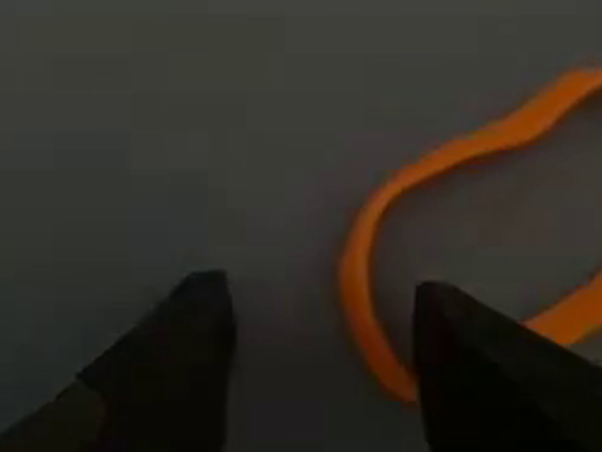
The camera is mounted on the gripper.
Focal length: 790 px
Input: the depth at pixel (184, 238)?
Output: approximately 4.4 inches
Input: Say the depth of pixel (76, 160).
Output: approximately 4.2 inches
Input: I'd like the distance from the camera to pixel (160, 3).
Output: approximately 4.4 inches
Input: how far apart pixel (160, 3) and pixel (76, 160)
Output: approximately 1.0 inches
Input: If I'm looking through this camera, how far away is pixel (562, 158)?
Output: approximately 5.1 inches
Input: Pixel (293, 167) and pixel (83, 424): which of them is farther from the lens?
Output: pixel (293, 167)
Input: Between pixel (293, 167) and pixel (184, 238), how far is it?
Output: approximately 0.8 inches
